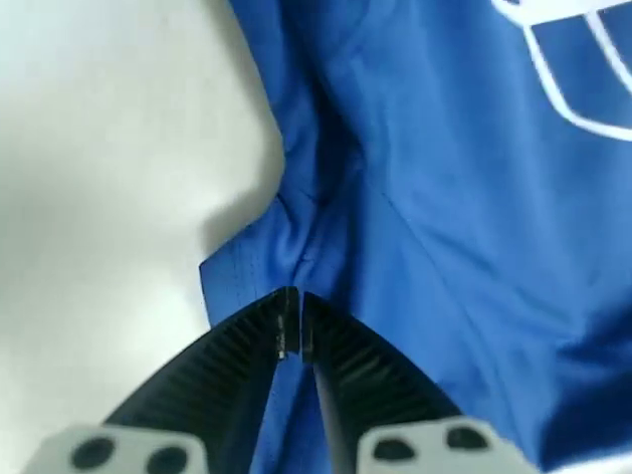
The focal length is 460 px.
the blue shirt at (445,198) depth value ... 6.2 in.
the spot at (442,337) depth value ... 6.8 in.
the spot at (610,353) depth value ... 7.1 in.
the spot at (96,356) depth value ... 6.2 in.
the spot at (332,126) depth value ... 5.8 in.
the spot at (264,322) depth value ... 4.5 in.
